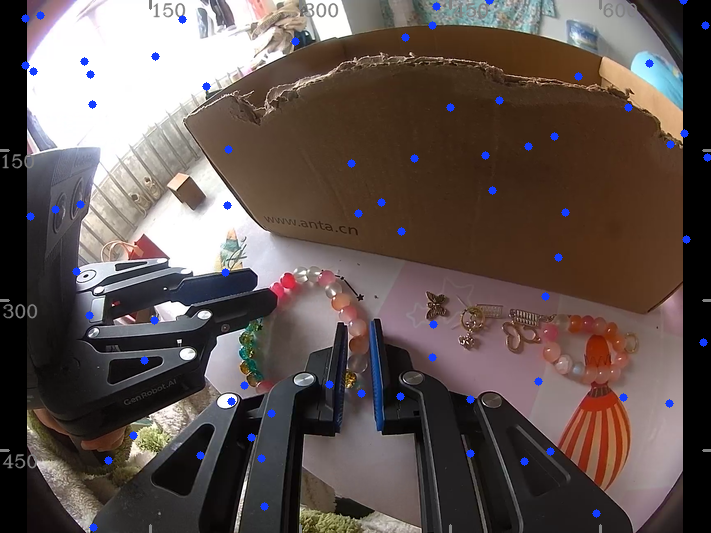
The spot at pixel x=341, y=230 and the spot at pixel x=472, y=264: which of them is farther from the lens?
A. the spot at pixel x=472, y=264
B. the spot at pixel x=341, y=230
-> B.
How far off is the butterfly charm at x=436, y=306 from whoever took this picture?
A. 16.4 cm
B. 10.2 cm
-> A.
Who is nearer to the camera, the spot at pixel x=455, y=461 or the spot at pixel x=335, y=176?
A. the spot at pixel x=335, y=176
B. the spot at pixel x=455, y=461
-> B.
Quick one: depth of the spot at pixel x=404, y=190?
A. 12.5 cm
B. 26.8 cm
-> A.
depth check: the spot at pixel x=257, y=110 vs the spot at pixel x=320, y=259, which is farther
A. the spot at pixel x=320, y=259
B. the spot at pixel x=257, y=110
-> A.
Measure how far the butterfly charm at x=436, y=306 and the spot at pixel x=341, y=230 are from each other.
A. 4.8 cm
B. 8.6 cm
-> B.
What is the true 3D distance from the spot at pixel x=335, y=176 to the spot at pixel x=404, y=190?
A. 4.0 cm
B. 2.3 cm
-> A.
